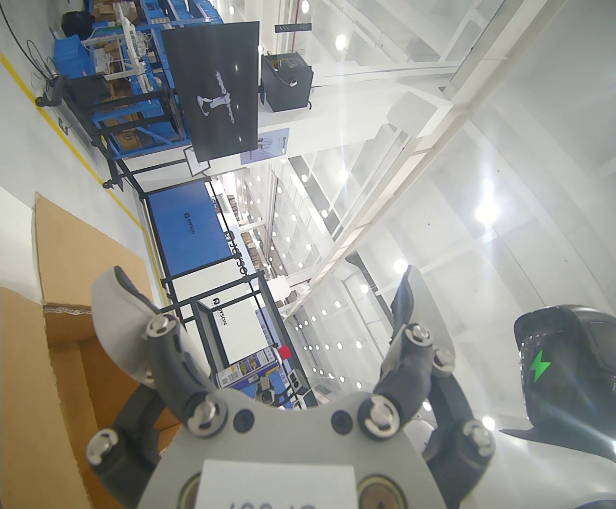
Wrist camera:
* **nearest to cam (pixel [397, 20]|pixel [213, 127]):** pixel [213, 127]
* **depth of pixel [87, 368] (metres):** 0.43
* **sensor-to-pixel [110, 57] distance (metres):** 2.38
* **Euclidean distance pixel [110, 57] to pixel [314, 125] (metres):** 2.73
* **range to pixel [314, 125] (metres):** 3.64
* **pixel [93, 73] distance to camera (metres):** 2.26
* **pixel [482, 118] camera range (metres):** 3.86
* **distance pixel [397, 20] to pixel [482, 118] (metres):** 2.29
